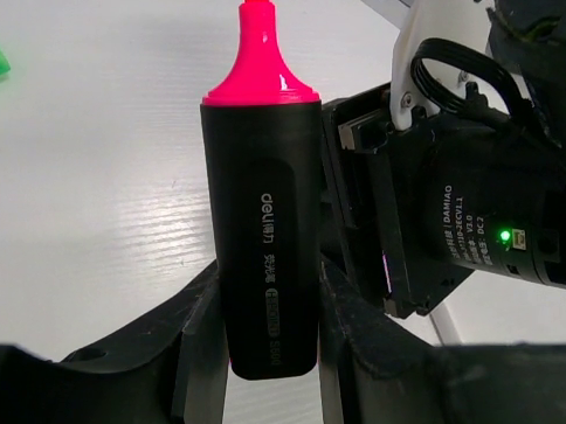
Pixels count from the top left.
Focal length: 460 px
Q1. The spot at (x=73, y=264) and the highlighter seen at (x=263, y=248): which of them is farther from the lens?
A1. The spot at (x=73, y=264)

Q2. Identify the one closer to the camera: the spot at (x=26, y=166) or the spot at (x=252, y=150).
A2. The spot at (x=252, y=150)

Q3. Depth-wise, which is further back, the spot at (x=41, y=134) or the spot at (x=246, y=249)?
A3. The spot at (x=41, y=134)

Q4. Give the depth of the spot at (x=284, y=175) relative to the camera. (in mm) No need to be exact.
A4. 103 millimetres

